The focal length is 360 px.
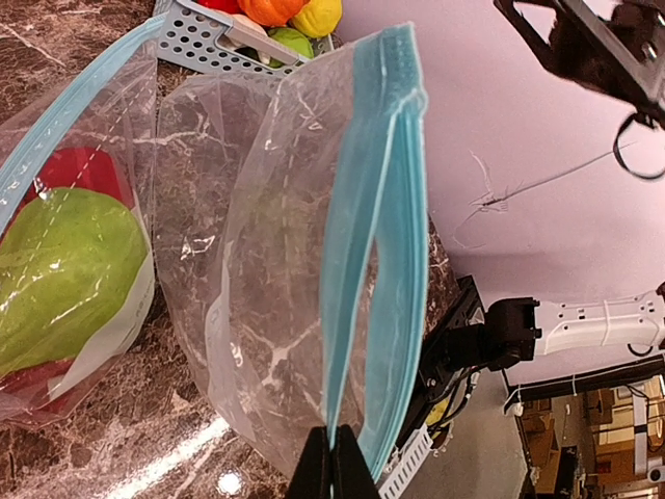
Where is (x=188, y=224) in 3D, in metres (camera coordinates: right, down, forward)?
(-0.110, -0.022, 0.276)

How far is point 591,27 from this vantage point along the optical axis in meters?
0.122

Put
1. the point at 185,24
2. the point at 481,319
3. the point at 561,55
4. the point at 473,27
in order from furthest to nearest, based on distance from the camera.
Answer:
the point at 481,319 → the point at 473,27 → the point at 185,24 → the point at 561,55

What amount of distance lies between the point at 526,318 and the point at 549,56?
0.321 meters

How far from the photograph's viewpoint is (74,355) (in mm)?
107

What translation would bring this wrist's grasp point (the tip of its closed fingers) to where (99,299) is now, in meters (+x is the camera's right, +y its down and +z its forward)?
(-0.084, -0.036, 0.019)

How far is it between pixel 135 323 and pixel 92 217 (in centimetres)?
4.7

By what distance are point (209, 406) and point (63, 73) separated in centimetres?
30.4

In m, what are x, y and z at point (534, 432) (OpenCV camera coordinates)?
(1.901, 1.640, 2.537)

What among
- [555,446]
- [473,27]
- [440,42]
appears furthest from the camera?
[555,446]

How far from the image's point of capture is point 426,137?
0.648 m

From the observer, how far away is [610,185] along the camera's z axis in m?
0.472

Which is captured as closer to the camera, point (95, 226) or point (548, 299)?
point (95, 226)

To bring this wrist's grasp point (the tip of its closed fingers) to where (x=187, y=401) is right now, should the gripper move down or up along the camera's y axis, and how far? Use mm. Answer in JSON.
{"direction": "down", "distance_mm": 57}

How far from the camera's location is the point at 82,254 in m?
0.106

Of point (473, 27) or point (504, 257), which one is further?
point (504, 257)

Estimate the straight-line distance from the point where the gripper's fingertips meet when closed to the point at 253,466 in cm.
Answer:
20.8

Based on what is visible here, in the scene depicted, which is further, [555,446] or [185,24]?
[555,446]

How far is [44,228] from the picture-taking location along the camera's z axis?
0.316 feet

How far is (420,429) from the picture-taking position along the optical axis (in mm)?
416

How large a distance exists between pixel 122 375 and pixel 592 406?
5173 millimetres

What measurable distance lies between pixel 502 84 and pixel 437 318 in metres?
0.423

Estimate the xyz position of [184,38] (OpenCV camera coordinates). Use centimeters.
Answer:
(-13.1, -20.0, 27.8)

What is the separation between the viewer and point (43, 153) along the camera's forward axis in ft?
0.312

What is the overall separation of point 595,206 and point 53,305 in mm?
708

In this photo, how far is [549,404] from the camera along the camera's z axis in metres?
2.393

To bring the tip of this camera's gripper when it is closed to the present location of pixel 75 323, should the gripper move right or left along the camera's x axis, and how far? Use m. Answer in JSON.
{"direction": "left", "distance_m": 0.092}
